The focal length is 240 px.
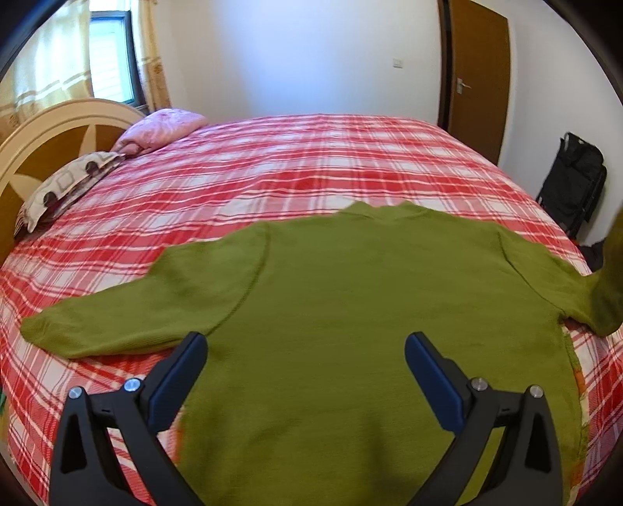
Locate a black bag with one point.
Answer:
[572,179]

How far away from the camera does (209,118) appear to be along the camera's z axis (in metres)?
1.871

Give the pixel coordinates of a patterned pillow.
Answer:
(66, 187)

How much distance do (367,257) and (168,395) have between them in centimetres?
23.0

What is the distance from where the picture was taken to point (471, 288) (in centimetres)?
21.2

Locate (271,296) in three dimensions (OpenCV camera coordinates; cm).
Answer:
(-3.2, 2.9, 22.3)

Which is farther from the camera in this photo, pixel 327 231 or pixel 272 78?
pixel 272 78

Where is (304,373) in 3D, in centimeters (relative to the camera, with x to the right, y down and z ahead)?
(0.0, 8.1, 16.8)

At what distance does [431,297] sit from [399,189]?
0.251 metres

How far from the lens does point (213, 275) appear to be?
0.801ft

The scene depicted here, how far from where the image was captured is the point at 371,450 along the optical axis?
122 millimetres

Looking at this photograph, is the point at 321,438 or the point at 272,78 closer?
the point at 321,438

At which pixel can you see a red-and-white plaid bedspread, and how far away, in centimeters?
(273, 167), 48.3 centimeters

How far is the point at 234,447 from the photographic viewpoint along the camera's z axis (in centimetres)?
12.5

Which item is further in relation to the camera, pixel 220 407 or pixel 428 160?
pixel 428 160

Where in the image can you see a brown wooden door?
(479, 74)

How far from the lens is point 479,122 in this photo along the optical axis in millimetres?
1546

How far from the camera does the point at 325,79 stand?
5.324 feet

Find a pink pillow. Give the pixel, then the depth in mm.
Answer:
(164,129), 962 mm

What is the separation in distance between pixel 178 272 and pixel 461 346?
29.9 centimetres

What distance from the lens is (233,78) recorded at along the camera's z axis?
1.613m

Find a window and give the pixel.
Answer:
[109, 58]

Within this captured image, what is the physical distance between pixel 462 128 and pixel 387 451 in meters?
2.556
